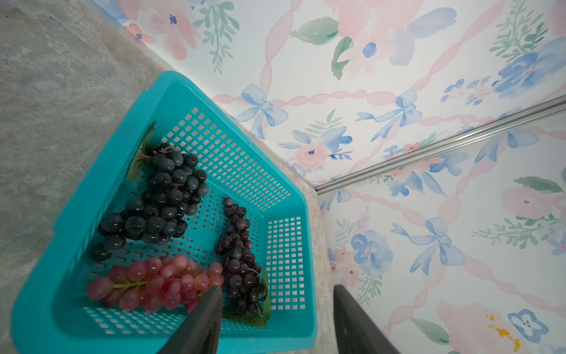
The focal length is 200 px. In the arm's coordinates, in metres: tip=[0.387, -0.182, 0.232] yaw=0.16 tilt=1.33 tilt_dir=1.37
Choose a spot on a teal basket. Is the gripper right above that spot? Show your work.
Teal basket: at (233, 159)
Going straight down, the gripper lands at: (122, 316)
Offset right in the image ≈ 0.068 m
Offset up in the image ≈ 0.215 m
Image right, in the arm's axes = (cos(yaw), sin(yaw)) = (cos(0.16), sin(0.16)) = (0.987, 0.159)
Image up, in the arm's axes = (-sin(yaw), cos(yaw)) = (-0.159, 0.987)
Move = offset right × image right + offset up × image up = 0.068 × (0.987, 0.159) + 0.215 × (-0.159, 0.987) = (0.033, 0.223) m
New position = tip + move = (0.387, -0.182) + (0.033, 0.223) = (0.420, 0.041) m
Length of the move = √(0.033² + 0.223²) = 0.225 m
Lined up (within 0.02 m)? 0.225 ≥ 0.02, so no
